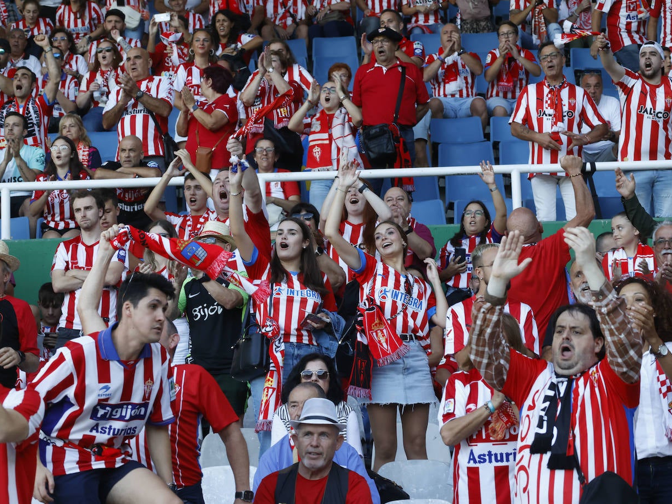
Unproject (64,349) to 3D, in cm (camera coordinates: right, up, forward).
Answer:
(-109, -39, 812)

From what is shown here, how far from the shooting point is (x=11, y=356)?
11700 mm

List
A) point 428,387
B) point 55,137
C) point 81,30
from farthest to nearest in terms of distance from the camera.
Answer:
1. point 81,30
2. point 55,137
3. point 428,387

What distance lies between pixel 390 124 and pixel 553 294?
517cm

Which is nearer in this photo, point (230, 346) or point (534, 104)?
point (230, 346)

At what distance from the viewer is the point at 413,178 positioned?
18442mm

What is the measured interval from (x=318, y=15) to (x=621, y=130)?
941 centimetres

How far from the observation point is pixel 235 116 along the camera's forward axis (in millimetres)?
17183

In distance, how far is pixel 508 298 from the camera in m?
12.0

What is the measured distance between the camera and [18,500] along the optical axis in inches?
301

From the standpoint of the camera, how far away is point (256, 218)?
41.0 ft

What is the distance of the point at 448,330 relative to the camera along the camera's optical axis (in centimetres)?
1092

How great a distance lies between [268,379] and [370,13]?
13617 millimetres

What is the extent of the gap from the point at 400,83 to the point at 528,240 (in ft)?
16.4

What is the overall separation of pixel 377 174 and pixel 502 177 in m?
3.94

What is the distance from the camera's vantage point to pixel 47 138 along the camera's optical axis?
19.8 m

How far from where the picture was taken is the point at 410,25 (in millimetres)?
24772

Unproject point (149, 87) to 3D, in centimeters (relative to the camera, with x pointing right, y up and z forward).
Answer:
(-177, 157, 1915)

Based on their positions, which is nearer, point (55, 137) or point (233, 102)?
point (233, 102)

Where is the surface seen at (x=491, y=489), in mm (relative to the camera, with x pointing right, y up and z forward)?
(722, -1108, 9387)

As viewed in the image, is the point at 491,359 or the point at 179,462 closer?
the point at 491,359

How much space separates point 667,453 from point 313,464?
161 cm

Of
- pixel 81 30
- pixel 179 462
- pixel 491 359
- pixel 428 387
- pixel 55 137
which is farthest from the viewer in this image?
pixel 81 30
